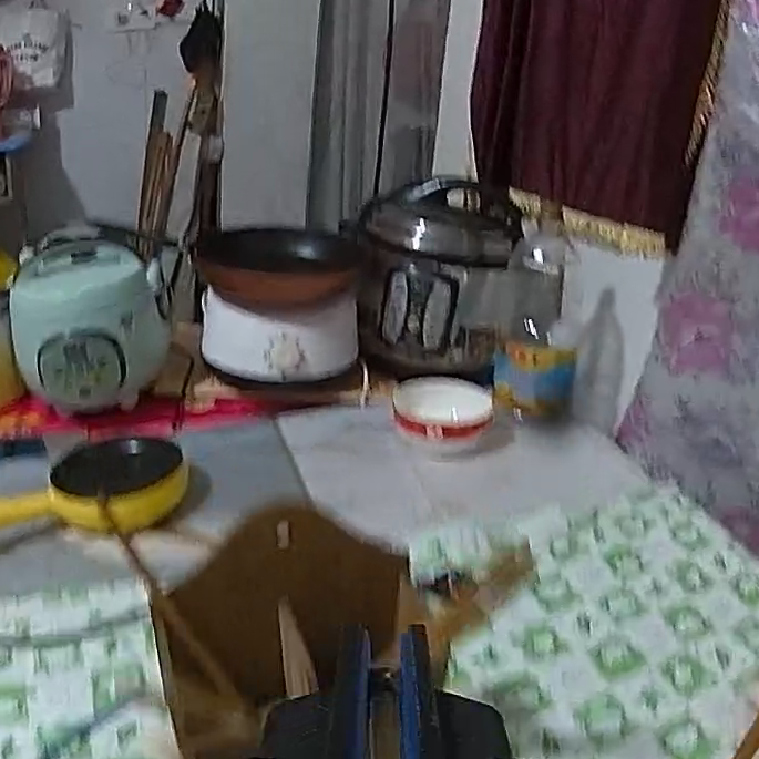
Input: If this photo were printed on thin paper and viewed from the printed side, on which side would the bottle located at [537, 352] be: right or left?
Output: right
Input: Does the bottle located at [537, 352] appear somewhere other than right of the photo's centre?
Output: no
